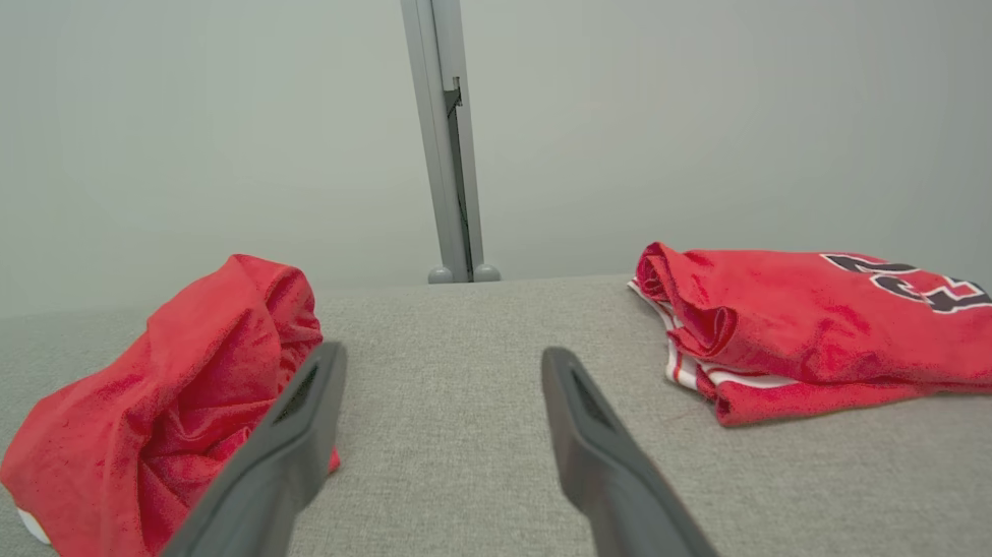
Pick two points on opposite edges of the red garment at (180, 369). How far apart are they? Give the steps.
Actual size ≈ 17.0 cm
Endpoints: (50, 542), (263, 260)
Size in the image = √((263 - 50)² + (542 - 260)²) = 353 px
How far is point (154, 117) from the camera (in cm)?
68.7
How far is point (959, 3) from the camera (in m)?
0.475
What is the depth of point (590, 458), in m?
0.080
